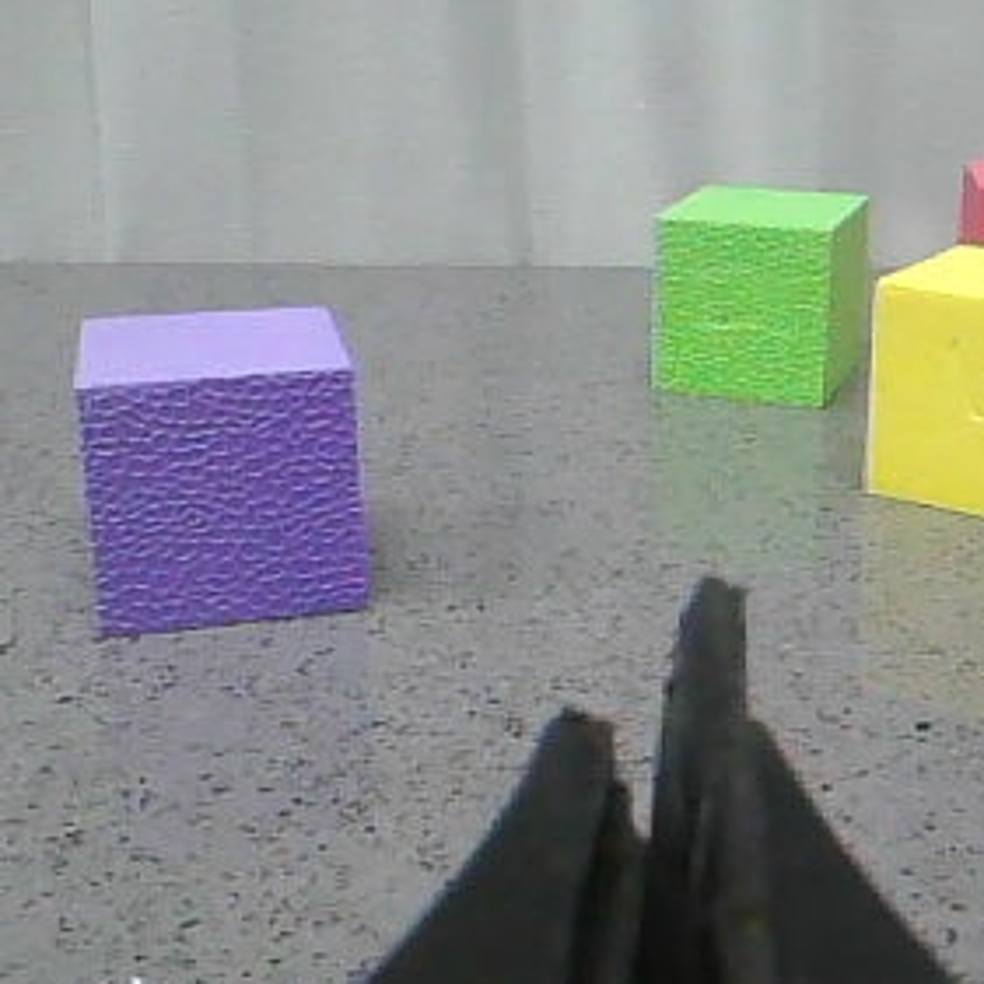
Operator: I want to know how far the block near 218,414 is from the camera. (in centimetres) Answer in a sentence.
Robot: From the viewpoint of this photo, the block near 218,414 is 38 cm away.
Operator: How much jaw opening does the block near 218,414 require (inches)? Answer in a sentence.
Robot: The estimated width of the block near 218,414 is 2 in.
